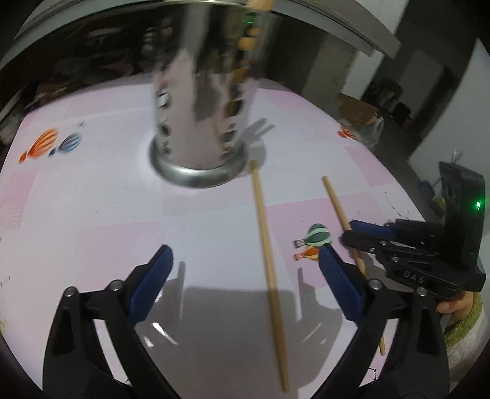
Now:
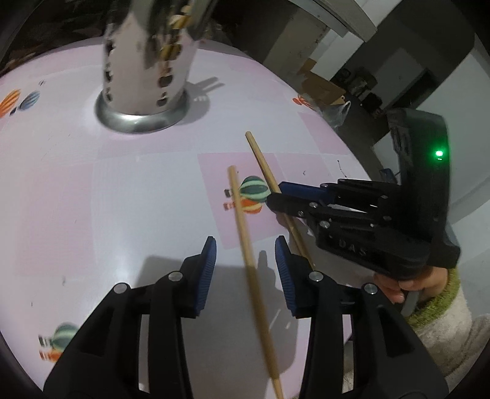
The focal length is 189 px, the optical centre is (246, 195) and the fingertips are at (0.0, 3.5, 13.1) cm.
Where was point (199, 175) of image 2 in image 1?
[270, 228]
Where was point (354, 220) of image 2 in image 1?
[414, 255]
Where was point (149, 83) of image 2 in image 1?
[210, 137]
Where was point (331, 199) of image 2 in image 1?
[392, 237]
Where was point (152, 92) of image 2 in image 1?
[214, 147]
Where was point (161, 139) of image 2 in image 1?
[227, 193]
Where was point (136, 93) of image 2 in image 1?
[197, 147]
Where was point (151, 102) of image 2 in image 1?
[214, 156]
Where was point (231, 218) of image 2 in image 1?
[301, 267]
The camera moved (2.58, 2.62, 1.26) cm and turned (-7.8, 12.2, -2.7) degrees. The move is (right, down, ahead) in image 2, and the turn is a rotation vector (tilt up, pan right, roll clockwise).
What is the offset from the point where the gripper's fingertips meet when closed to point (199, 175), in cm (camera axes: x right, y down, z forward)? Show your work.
Match in image 1: (270, 228)
Lens distortion: small
Corrected for the turn = (270, 228) rotated by (7.8, -12.2, 2.7) degrees = (229, 202)
Shift in x = 229 - 199 = 30 px
Pixels from centre = 229 - 246 = -17 px
Depth = (focal length * move right - pixels from centre * move ahead) / shift = (189 * 2.58 - (-17) * 1.26) / 30 = (487.62 - (-21.42)) / 30 = 509.04 / 30 = 17.0 cm
Right of the camera = (x - centre x) * depth / focal length = (199 - 246) * 17.0 / 189 = -4.2 cm
Down from the camera = (y - centre y) * depth / focal length = (175 - 195) * 17.0 / 189 = -1.8 cm
Offset = (right, down, depth) - fingertips = (-4.2, -1.8, 17.0) - (0.0, 3.5, 13.1) = (-4.2, -5.3, 3.9) cm
Between the fingers? no
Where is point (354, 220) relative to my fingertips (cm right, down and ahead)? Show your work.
Match in image 1: (414, 255)
Lens distortion: too large to triangulate
Estimated depth: about 11.6 cm
Right of the camera: about 7.6 cm
Down from the camera: about 1.8 cm
Offset = (right, down, depth) - fingertips = (7.6, 1.8, 11.6) - (0.0, 3.5, 13.1) = (7.6, -1.7, -1.5) cm
Between the fingers? no
